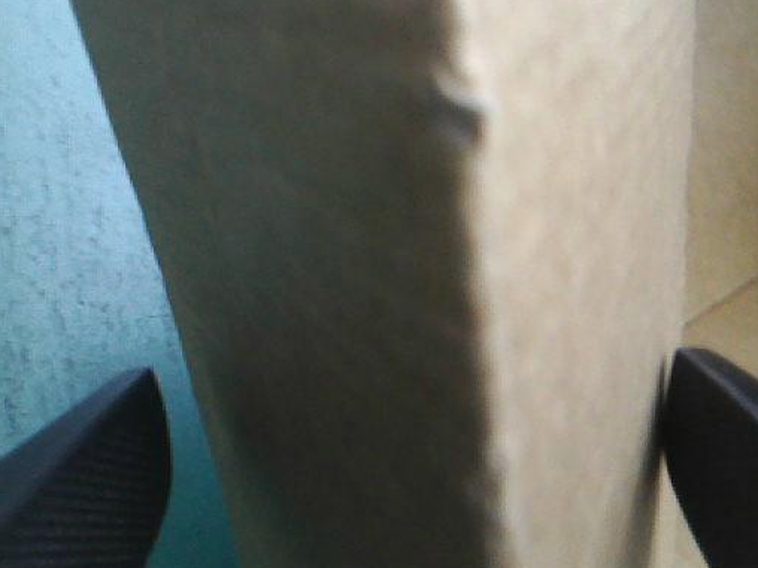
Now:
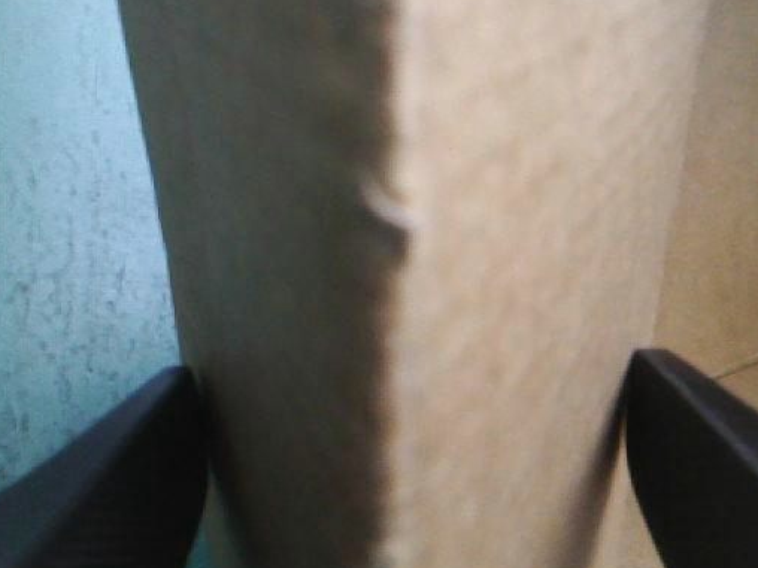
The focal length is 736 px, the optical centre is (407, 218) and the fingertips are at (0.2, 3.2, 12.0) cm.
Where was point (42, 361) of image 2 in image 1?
[34, 298]
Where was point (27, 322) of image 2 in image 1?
[14, 263]
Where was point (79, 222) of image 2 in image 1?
[52, 165]
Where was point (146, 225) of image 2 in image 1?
[117, 163]
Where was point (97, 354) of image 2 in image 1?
[86, 288]
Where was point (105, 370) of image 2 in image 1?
[96, 302]
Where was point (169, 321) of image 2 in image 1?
[151, 252]
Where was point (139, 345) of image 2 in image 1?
[126, 276]
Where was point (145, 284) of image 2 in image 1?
[124, 218]
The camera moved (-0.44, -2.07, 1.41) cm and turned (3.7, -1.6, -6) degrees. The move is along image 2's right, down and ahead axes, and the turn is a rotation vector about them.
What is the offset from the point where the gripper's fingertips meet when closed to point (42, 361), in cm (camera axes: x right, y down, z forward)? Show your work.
In image 1: (34, 298)
Lens distortion: small
Corrected for the turn = (34, 298) rotated by (-3.7, 1.6, 6) degrees = (48, 307)
Disparity in y = 307 - 361 = -54 px
Pixels from centre = 307 - 218 = 89 px
Depth = (focal length * move down - pixels from centre * move ahead) / disparity = (736 * (-2.07) - 89 * 1.41) / (-54) = (-1523.52 - 125.49) / (-54) = -1649.01 / (-54) = 30.5 cm
Right of the camera ≈ -14.9 cm
Down from the camera ≈ 5.9 cm
From the fingertips = (right, down, depth) - fingertips = (-14.9, 5.9, 30.5) - (0.2, 3.2, 12.0) = (-15.1, 2.7, 18.5) cm
Between the fingers? no
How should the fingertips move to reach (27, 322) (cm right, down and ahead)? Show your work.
In image 1: (14, 263)
Lens distortion: small
Corrected for the turn = (14, 263) rotated by (-3.7, 1.6, 6) degrees = (33, 270)
Disparity in y = 270 - 322 = -52 px
Pixels from centre = 270 - 218 = 52 px
Depth = (focal length * move down - pixels from centre * move ahead) / disparity = (736 * (-2.07) - 52 * 1.41) / (-52) = (-1523.52 - 73.32) / (-52) = -1596.84 / (-52) = 30.7 cm
Right of the camera ≈ -15.7 cm
Down from the camera ≈ 4.3 cm
From the fingertips = (right, down, depth) - fingertips = (-15.7, 4.3, 30.7) - (0.2, 3.2, 12.0) = (-15.9, 1.1, 18.7) cm
Between the fingers? no
